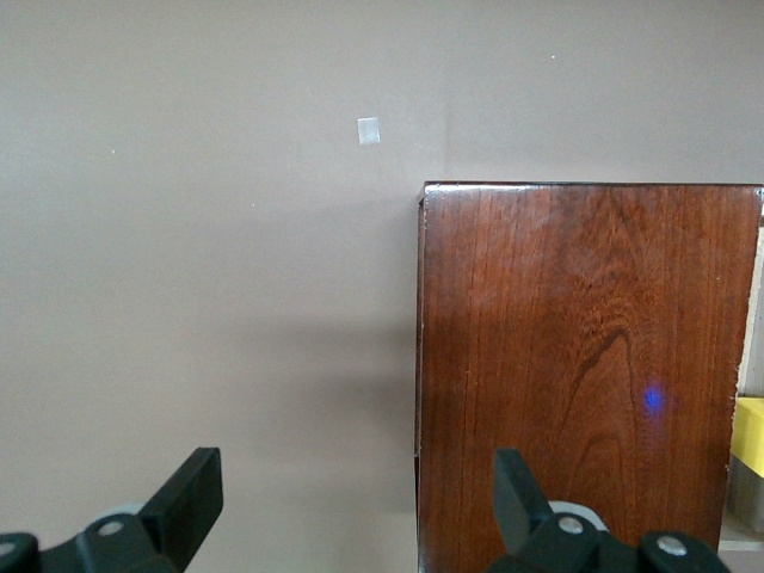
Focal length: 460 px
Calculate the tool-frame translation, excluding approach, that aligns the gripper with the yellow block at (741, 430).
right 304 mm / down 71 mm
